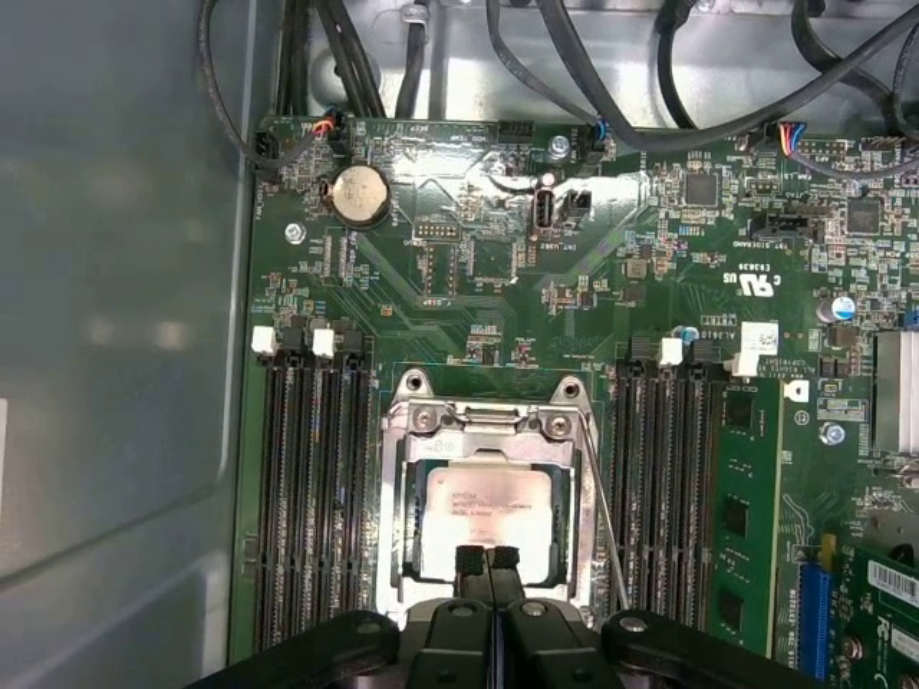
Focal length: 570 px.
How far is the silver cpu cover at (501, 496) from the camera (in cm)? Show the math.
Physical span ≈ 7.5 cm
Edge pixels: (381, 492), (595, 500)
Span in the image = sqrt((595 - 381)^2 + (500 - 492)^2) = 214 px
Distance from the camera = focal length * physical span / span in the image = 570 * 7.5 / 214 = 20.0 cm
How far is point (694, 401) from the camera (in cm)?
19.7
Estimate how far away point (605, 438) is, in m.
0.201
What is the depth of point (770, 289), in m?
0.202
